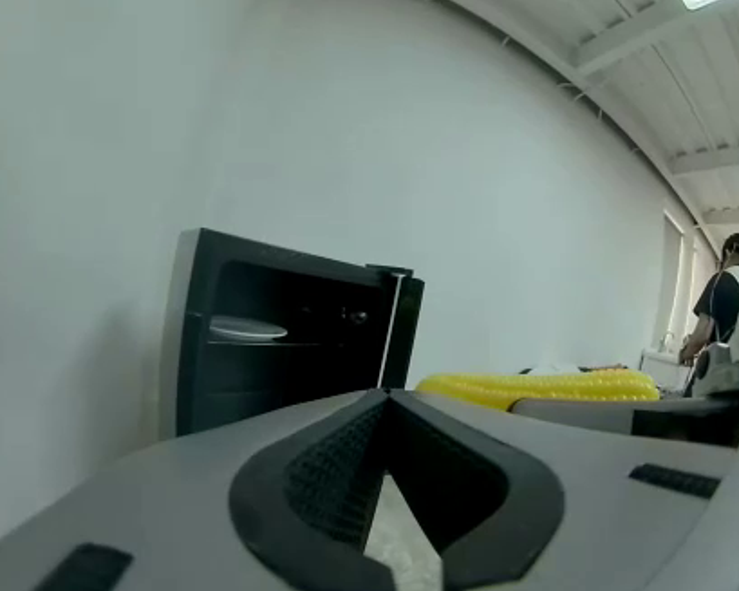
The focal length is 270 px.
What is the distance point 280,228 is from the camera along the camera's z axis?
1022 millimetres

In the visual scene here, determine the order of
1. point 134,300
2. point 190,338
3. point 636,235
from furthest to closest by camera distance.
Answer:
point 636,235, point 134,300, point 190,338

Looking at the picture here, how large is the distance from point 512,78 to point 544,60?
35.5cm

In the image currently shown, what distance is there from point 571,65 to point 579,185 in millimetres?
850

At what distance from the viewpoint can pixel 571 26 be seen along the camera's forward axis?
3.142ft

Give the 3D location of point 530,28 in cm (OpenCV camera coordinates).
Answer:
(100.6, -164.4, 104.3)

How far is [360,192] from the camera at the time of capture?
1.093 metres

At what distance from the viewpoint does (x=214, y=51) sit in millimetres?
743

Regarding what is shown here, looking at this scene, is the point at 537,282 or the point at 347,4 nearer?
the point at 347,4

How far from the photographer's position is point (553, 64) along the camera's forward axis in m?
1.188

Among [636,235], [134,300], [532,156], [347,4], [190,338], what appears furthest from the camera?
[636,235]

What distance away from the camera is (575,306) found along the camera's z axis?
156.0 centimetres

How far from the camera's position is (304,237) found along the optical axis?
41.49 inches

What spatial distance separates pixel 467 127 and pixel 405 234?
2.235ft

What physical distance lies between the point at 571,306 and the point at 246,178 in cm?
198.9

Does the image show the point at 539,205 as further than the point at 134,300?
Yes

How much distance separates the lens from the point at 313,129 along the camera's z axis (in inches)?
39.10

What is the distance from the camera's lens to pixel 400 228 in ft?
3.824

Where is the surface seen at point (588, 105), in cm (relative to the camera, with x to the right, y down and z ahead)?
(171.3, -142.7, 142.8)

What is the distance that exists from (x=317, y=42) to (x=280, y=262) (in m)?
1.229

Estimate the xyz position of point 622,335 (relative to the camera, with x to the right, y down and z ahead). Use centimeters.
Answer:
(211.7, 41.5, 179.9)

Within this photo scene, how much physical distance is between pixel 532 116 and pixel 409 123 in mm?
893

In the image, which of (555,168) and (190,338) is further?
(555,168)
